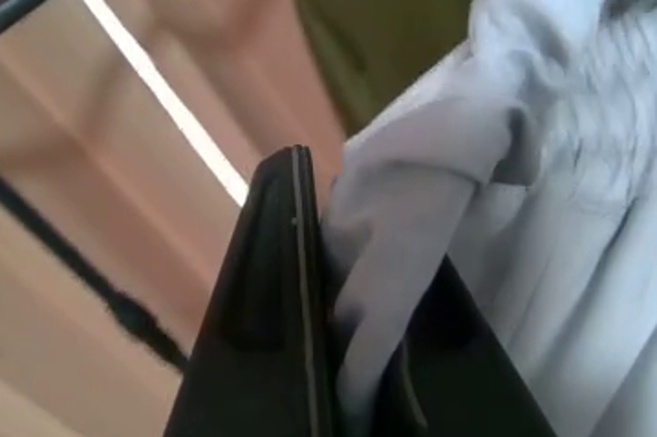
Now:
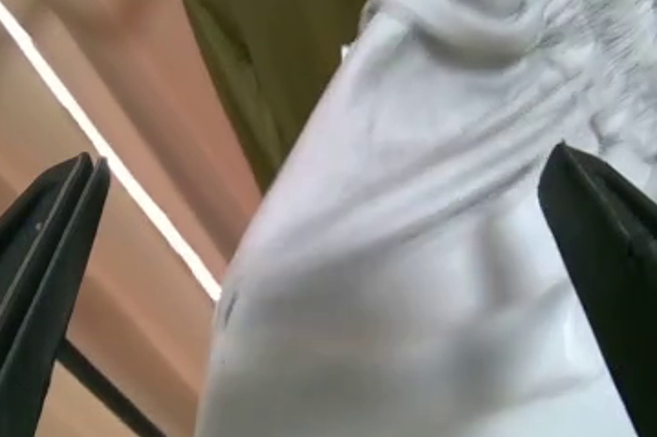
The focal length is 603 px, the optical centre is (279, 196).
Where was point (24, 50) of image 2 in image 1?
[144, 72]
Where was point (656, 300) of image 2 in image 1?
on the gripper
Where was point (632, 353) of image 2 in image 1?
on the gripper
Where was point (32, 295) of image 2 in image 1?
on the gripper
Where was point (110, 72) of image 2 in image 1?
[225, 87]
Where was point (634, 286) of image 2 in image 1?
on the gripper
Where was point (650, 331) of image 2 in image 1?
on the gripper
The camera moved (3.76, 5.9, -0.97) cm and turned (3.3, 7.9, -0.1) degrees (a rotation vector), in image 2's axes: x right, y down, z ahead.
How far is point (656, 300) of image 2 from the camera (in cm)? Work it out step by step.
Same point in image 1: it moves with the camera, so can't triangulate
Estimated depth ≈ 11.2 cm
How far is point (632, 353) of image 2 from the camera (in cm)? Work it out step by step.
Same point in image 1: it moves with the camera, so can't triangulate
Estimated depth ≈ 11.8 cm
